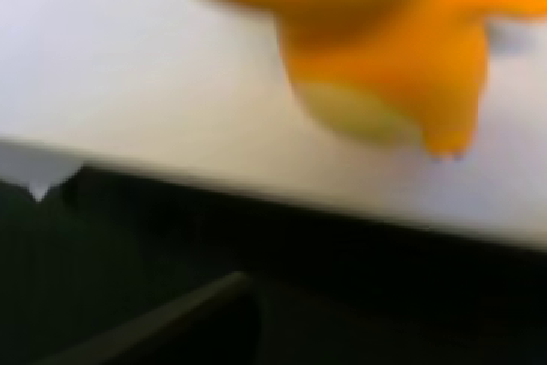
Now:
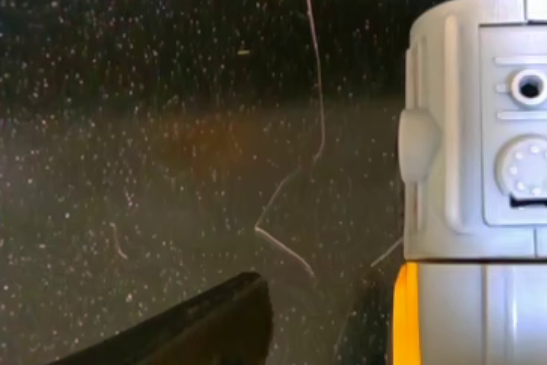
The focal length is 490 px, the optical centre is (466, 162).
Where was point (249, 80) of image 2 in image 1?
out of view
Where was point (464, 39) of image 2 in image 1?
out of view
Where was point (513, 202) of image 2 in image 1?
out of view
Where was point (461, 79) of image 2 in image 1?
out of view
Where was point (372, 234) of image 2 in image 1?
out of view
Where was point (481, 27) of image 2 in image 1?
out of view
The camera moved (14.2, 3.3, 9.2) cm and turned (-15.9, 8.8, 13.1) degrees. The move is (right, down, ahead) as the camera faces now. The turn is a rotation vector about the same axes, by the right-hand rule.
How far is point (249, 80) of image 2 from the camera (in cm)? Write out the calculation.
Same point in image 1: out of view, so can't triangulate
Depth ~ 16.3 cm
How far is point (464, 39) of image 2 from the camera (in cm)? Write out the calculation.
Same point in image 1: out of view, so can't triangulate
Depth ~ 9.0 cm
